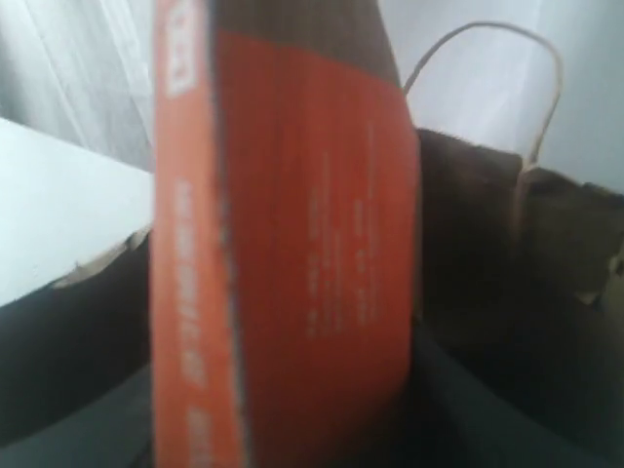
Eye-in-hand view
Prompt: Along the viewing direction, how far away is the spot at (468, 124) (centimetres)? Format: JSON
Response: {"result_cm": 49.4}

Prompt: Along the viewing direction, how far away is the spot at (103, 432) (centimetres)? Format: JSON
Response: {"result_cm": 6.1}

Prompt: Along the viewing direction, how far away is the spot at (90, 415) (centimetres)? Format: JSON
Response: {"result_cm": 6.4}

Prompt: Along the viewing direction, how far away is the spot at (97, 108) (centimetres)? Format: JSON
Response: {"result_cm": 86.4}

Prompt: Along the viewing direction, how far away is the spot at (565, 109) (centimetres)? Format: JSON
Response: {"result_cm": 42.3}

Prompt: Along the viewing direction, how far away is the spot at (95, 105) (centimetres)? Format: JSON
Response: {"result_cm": 86.5}

